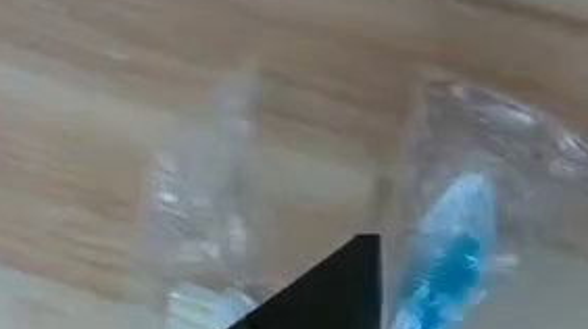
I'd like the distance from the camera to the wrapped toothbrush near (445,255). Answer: 12.4 centimetres
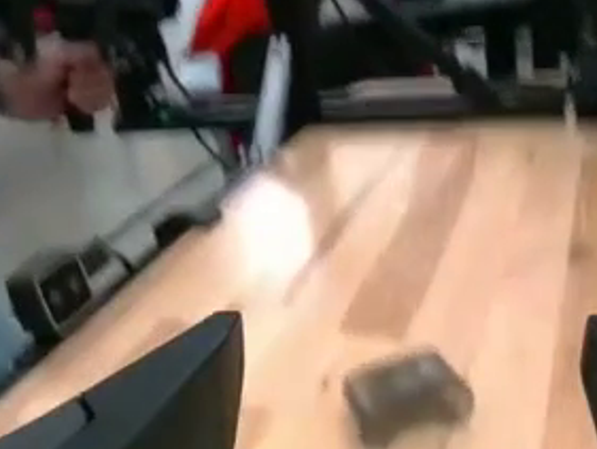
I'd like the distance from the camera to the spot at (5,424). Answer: 41.1 centimetres
